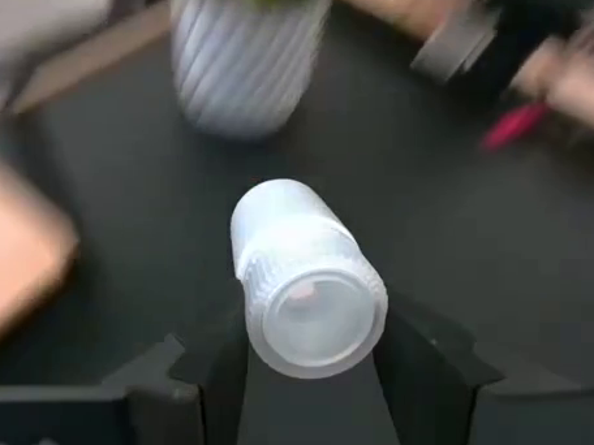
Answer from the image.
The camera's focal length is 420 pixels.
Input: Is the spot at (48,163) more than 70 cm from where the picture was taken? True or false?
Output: false
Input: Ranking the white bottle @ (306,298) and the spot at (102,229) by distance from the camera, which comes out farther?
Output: spot at (102,229)
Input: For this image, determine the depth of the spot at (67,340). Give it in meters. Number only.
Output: 0.285
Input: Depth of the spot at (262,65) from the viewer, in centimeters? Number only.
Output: 35.8
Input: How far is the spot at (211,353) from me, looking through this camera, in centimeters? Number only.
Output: 6.7
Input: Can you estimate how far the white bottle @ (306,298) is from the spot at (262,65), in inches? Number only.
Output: 12.2
